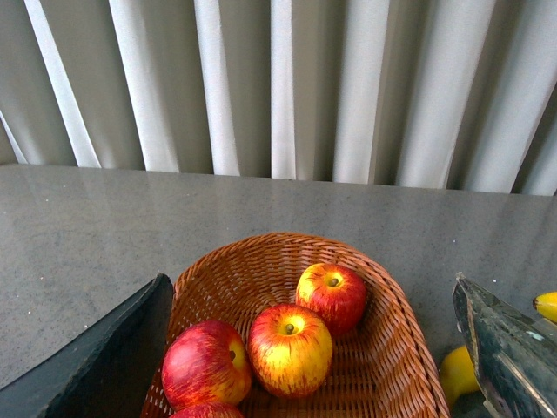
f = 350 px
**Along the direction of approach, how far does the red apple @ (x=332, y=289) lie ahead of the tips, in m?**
0.177 m

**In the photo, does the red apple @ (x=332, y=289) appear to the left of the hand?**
Nope

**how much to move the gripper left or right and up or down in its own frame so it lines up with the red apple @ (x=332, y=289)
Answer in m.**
Right by 0.044 m; down by 0.161 m

